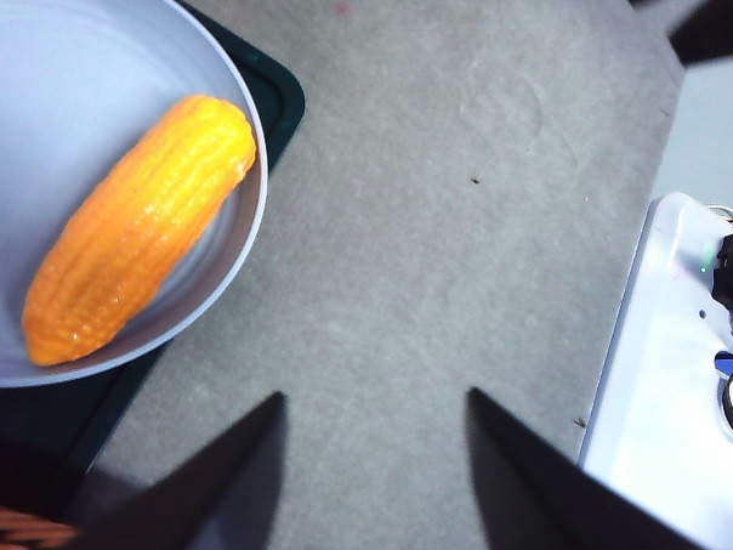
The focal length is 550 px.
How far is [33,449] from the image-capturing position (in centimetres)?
24.0

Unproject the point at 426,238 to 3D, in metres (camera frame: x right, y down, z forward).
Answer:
(0.036, -0.022, 0.333)

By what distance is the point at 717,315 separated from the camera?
1.289 ft

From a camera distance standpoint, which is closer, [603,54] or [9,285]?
[9,285]

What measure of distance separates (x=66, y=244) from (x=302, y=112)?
0.14 meters

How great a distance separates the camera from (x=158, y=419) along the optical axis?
26.6 cm

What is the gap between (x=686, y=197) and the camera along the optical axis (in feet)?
1.34

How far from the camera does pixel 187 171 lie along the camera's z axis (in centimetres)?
24.2

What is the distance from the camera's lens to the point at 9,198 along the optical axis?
0.846 feet

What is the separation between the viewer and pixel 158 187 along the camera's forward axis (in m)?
0.24

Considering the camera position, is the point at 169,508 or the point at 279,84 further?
the point at 279,84

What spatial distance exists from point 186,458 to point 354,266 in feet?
0.43

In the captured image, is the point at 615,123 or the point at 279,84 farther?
the point at 615,123

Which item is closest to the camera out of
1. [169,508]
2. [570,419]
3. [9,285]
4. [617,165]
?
[169,508]

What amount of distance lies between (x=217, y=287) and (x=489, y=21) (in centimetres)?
27.3

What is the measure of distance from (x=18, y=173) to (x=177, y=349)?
0.360 ft

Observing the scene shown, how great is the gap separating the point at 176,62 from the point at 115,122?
4.5 cm

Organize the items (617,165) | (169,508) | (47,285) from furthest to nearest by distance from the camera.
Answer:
(617,165) → (47,285) → (169,508)

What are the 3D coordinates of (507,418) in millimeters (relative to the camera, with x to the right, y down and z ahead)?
(27, 27, 104)

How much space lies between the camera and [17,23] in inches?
10.84

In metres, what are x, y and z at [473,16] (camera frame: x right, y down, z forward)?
(0.074, -0.179, 0.381)

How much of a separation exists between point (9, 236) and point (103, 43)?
11.0cm

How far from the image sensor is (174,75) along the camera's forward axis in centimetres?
29.3
